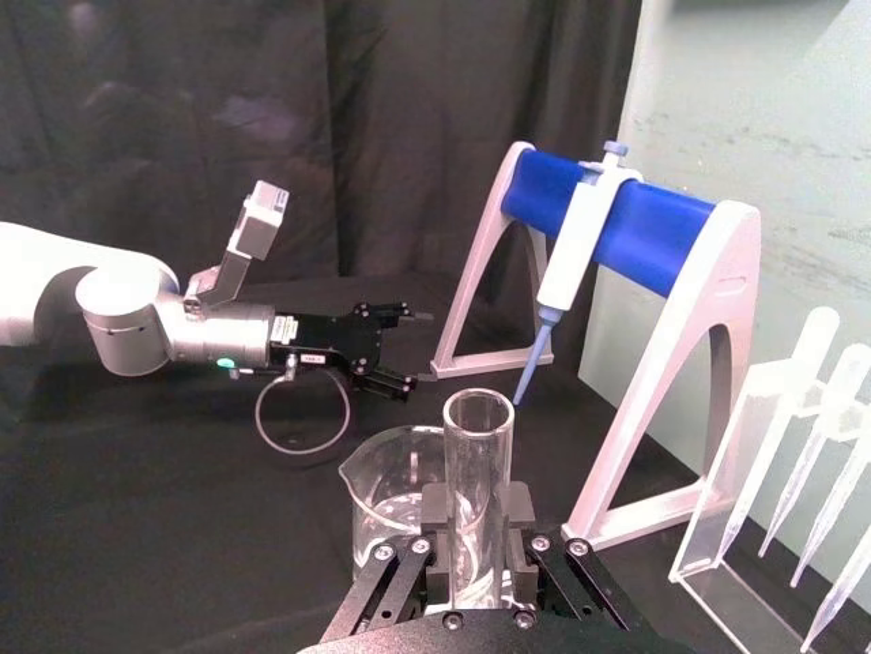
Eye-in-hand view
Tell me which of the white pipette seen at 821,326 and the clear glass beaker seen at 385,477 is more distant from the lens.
The clear glass beaker.

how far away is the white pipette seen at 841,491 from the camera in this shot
30.2 cm.

